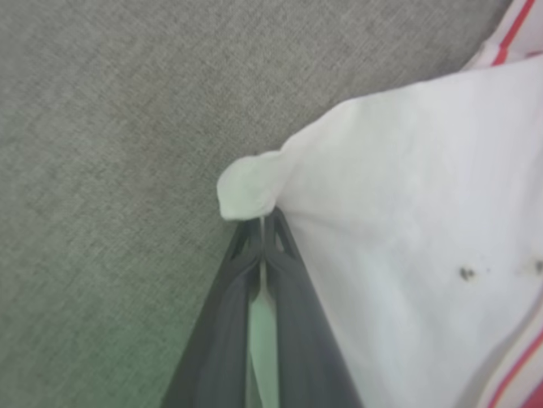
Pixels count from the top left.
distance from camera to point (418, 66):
3.8 inches
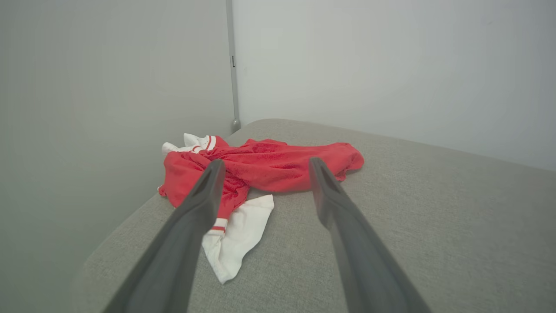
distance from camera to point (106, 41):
14.9 inches
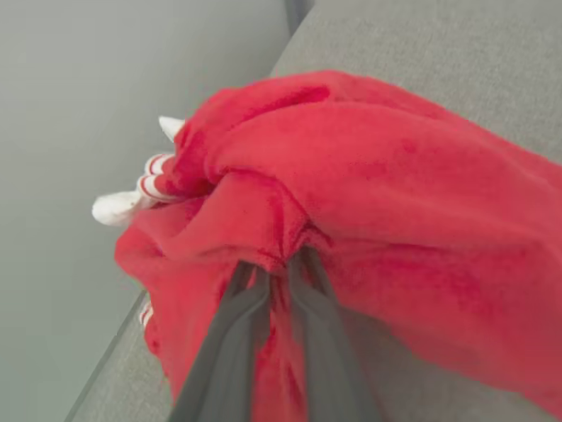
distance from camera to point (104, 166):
14.9 inches
